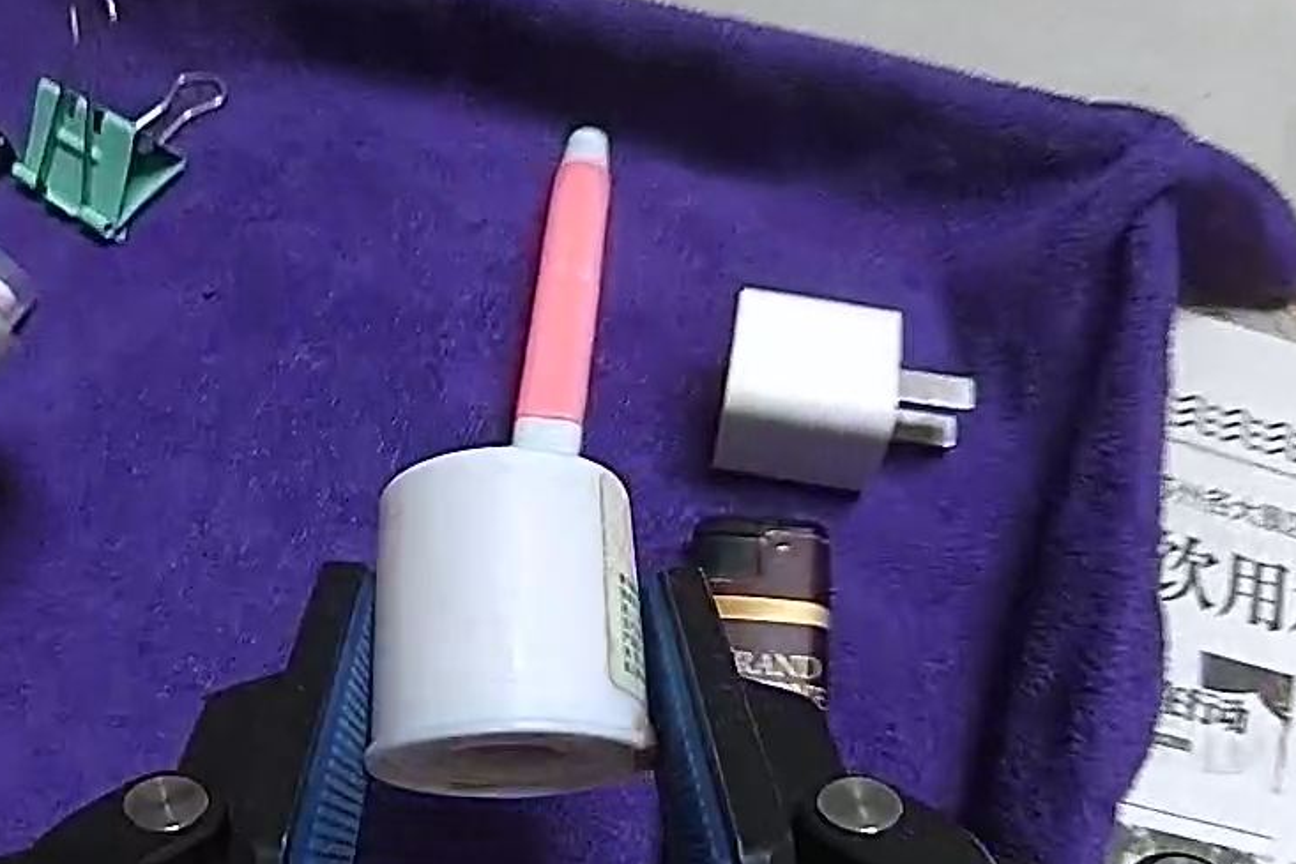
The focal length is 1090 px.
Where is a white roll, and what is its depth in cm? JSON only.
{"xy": [504, 571], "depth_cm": 10.2}
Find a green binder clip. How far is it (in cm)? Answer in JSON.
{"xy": [92, 165], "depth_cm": 23.6}
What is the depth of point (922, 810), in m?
0.076
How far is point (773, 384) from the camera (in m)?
0.170
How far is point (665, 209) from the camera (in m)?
0.228
